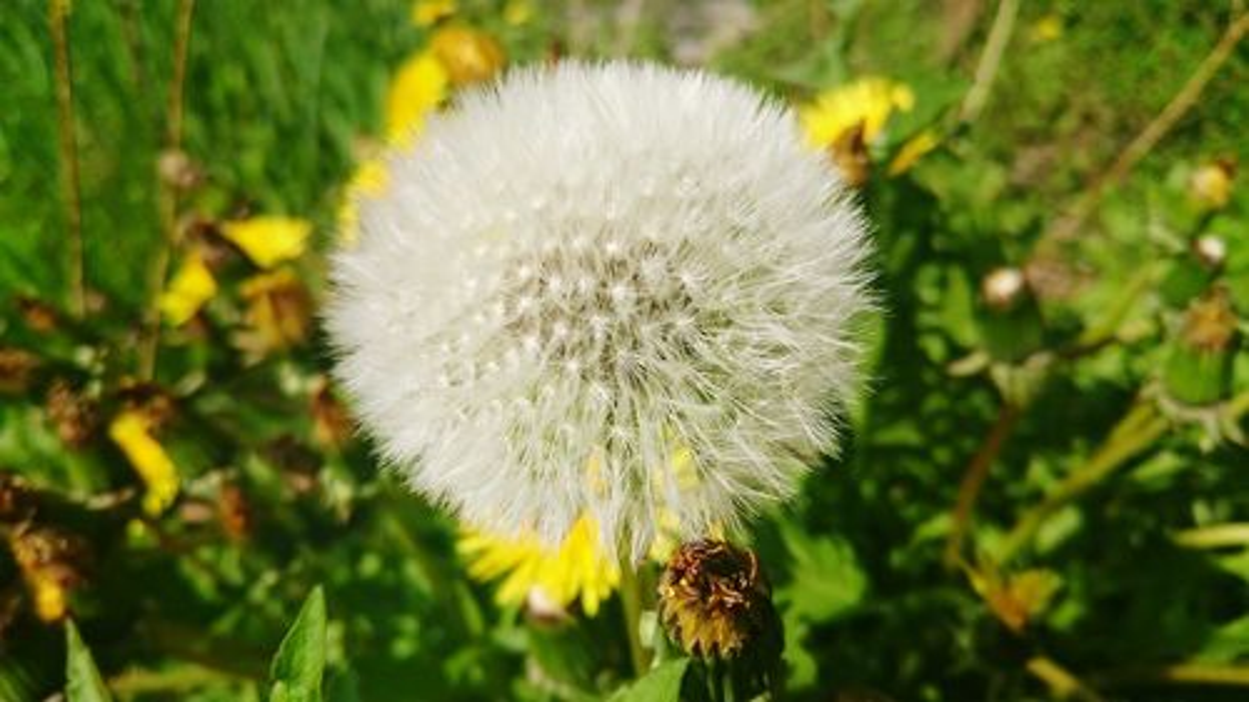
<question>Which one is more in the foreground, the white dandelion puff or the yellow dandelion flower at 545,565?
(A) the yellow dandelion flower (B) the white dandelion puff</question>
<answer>B</answer>
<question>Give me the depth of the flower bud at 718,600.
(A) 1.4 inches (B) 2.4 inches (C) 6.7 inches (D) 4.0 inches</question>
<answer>C</answer>
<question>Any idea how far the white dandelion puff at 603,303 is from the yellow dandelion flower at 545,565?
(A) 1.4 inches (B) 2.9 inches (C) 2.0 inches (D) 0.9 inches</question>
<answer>C</answer>
